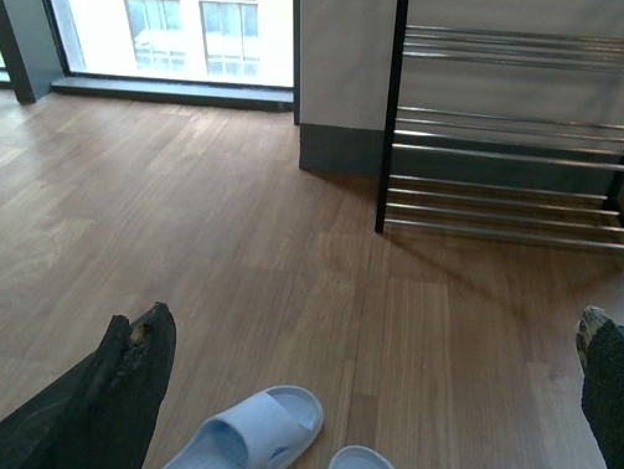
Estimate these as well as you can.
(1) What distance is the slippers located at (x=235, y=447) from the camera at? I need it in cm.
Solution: 56.4 cm
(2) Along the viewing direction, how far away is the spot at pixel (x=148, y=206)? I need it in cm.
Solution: 107.3 cm
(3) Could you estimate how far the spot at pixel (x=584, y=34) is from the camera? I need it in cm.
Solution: 87.1 cm
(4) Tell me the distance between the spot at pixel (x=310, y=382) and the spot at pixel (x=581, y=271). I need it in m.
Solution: 0.535 m
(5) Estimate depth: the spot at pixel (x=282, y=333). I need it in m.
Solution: 0.766 m
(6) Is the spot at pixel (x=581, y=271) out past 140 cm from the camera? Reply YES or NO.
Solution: NO
